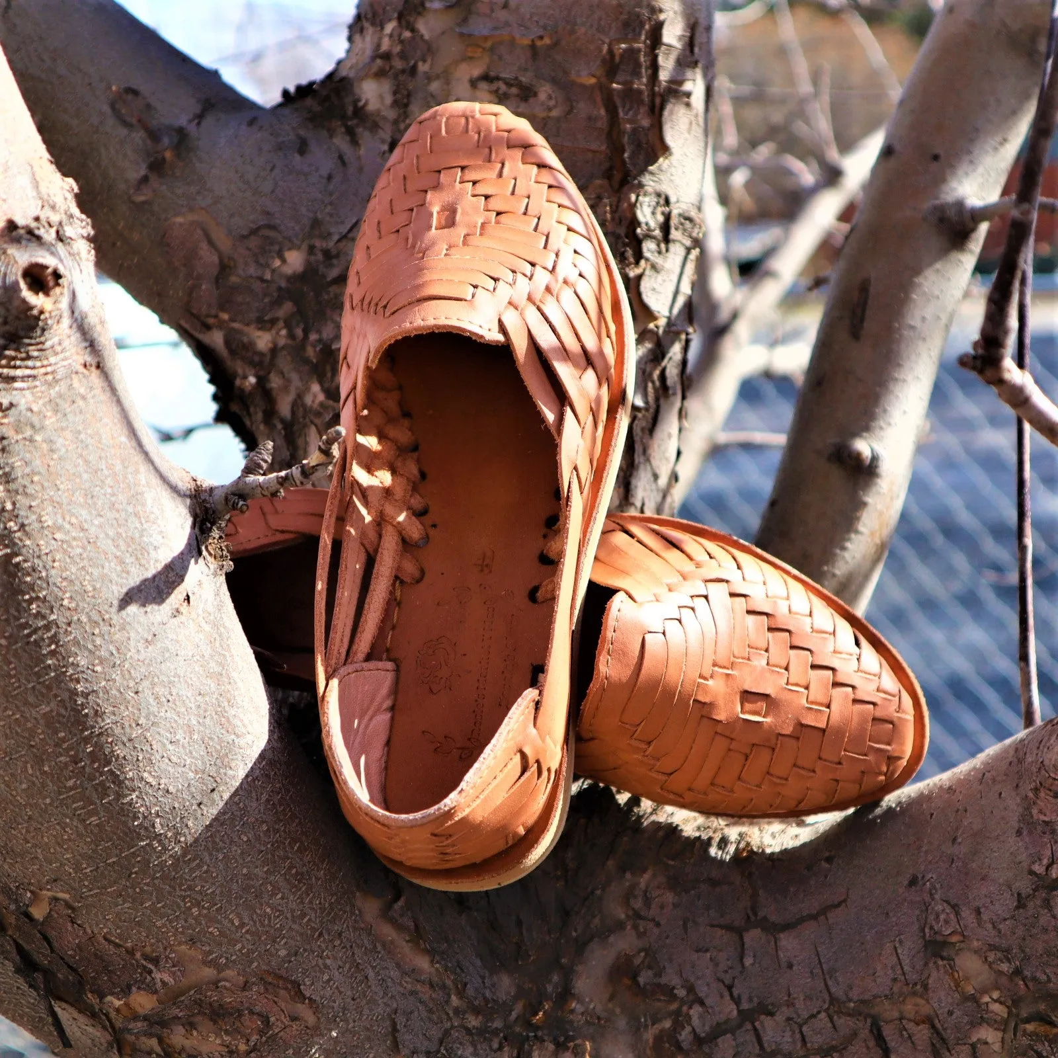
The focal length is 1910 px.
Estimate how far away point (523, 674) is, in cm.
64.9
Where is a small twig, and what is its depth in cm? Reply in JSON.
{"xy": [1024, 523], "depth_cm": 64.2}
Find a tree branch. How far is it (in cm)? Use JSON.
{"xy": [752, 313], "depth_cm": 99.5}
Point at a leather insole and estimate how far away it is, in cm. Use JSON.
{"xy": [467, 562], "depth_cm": 66.0}
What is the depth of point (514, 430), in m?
0.659
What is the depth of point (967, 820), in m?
0.569
